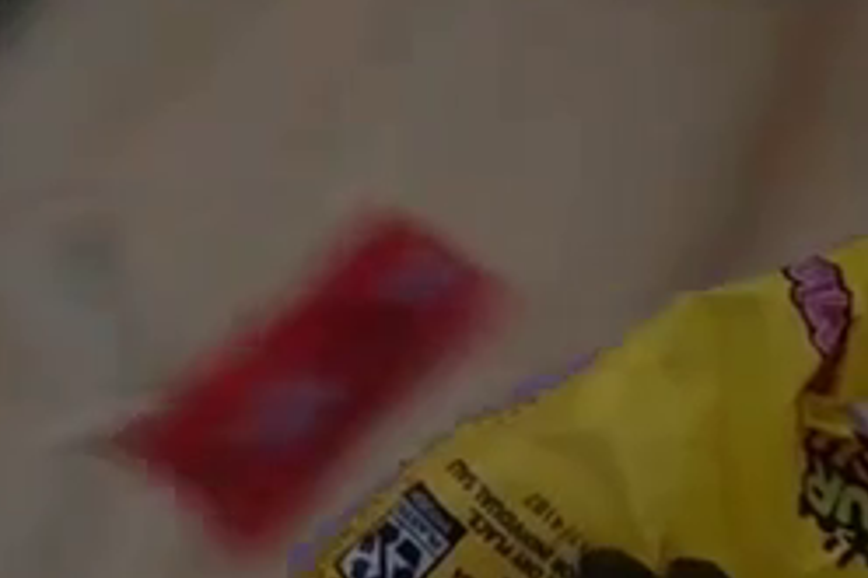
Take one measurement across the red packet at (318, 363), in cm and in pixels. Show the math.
Physical size ≈ 11.1 cm
Edge pixels: (185, 500), (440, 239)
Size in pixels = √((440 - 185)² + (500 - 239)²) = 365 px
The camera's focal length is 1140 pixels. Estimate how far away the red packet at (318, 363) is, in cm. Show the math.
Distance = focal length · physical size / size in pixels = 1140 · 11.1 / 365 = 34.7 cm
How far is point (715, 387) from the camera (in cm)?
12.4
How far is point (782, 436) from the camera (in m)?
0.126
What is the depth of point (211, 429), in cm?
33.3
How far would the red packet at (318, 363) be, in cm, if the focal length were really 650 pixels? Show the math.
Distance = focal length · physical size / size in pixels = 650 · 11.1 / 365 = 19.8 cm
